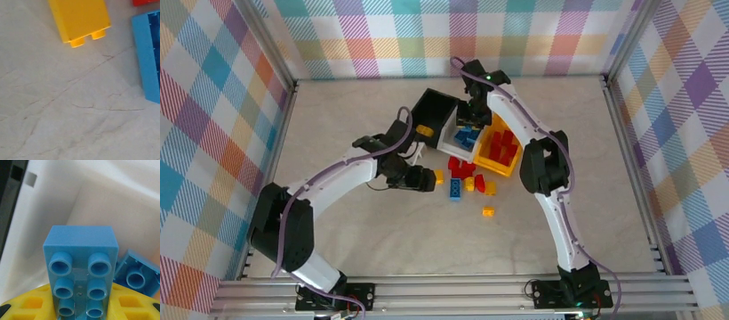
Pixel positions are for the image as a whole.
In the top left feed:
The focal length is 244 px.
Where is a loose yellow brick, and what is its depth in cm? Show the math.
Pixel: (77, 4)
Edges: (53, 15), (104, 0)
Apparent size = sqrt((104 - 53)^2 + (15 - 0)^2) = 53 px
Real size: about 3.4 cm
Depth = focal length * real size / apparent size = 244 * 3.4 / 53 = 15.7 cm
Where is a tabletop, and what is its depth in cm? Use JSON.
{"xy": [9, 112], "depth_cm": 16.4}
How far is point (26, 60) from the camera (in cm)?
16.1
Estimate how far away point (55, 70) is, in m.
0.168
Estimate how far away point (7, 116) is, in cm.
16.4
